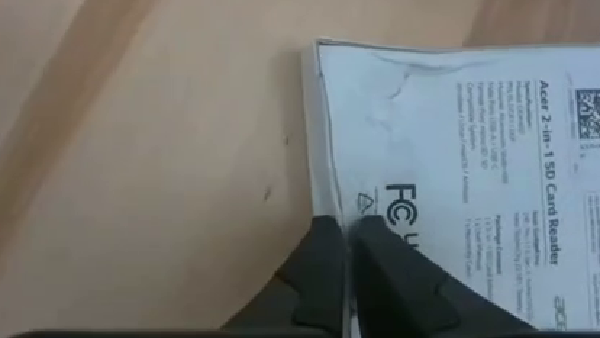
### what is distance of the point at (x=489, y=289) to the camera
111 millimetres.

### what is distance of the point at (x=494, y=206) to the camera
111 millimetres.

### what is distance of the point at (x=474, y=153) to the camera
109 millimetres.

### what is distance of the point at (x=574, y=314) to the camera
116 millimetres.

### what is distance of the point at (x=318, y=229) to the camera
95 millimetres.

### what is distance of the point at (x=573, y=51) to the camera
114 millimetres.

